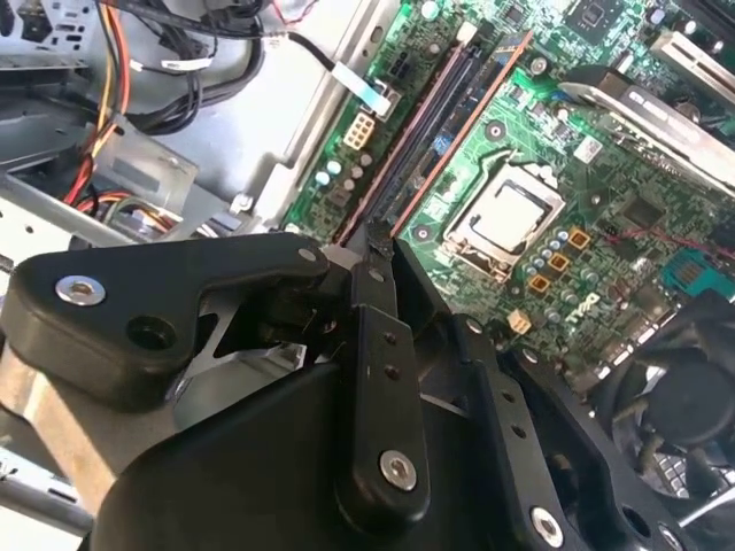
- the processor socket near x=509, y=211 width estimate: 1.9 inches
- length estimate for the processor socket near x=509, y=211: 2.8 inches
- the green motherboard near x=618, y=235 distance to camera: 11.1 inches
